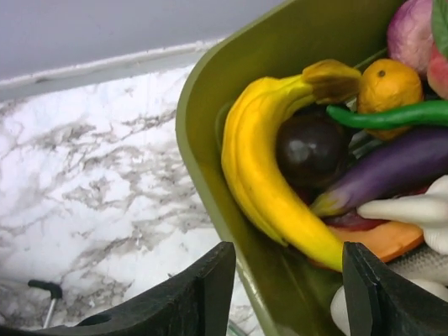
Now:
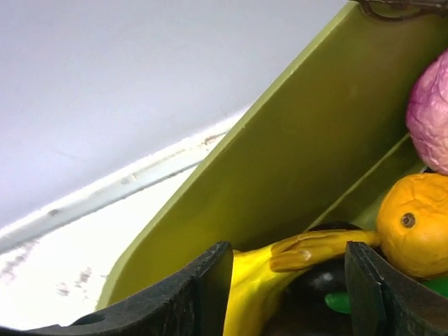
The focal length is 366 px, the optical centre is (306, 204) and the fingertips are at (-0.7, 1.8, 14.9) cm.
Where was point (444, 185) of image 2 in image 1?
[402, 64]
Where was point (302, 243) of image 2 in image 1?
[326, 65]
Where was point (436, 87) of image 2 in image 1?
[409, 10]
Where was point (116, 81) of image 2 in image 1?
out of view
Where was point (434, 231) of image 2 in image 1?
[394, 80]
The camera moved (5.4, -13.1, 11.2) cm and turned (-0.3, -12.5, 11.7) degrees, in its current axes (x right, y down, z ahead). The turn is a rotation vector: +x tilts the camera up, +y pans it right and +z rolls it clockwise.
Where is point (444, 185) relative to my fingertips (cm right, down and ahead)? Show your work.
Match in image 1: (402, 64)
Lens distortion: small
Without the rotation = (402, 64) rotated by (0.3, 12.5, -11.7) degrees = (459, 24)
Shift in y = 24 - 185 = -161 px
Pixels from centre = 24 - 204 = -180 px
Depth = (focal length · move down - pixels from centre · move ahead) / shift = (366 · (-13.1) - (-180) · 11.2) / (-161) = (-4794.6 - (-2016)) / (-161) = -2778.6 / (-161) = 17.3 cm
Right of the camera = (x - centre x) · depth / focal length = (444 - 306) · 17.3 / 366 = 6.5 cm
Down from the camera = (y - centre y) · depth / focal length = (185 - 204) · 17.3 / 366 = -0.9 cm
From the fingertips = (right, down, depth) - fingertips = (6.5, -0.9, 17.3) - (-0.7, 1.8, 14.9) = (7.2, -2.7, 2.4) cm
Would the fingertips close on that exact spot? no
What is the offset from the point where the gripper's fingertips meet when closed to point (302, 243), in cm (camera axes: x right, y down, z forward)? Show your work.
Match in image 1: (326, 65)
Lens distortion: small
Without the rotation = (326, 65) rotated by (0.3, 12.5, -11.7) degrees = (378, 49)
Shift in y = 49 - 243 = -194 px
Pixels from centre = 49 - 204 = -155 px
Depth = (focal length · move down - pixels from centre · move ahead) / shift = (366 · (-13.1) - (-155) · 11.2) / (-194) = (-4794.6 - (-1736)) / (-194) = -3058.6 / (-194) = 15.8 cm
Right of the camera = (x - centre x) · depth / focal length = (302 - 306) · 15.8 / 366 = -0.2 cm
Down from the camera = (y - centre y) · depth / focal length = (243 - 204) · 15.8 / 366 = 1.7 cm
From the fingertips = (right, down, depth) - fingertips = (-0.2, 1.7, 15.8) - (-0.7, 1.8, 14.9) = (0.5, -0.1, 0.9) cm
Would the fingertips close on that exact spot? maybe
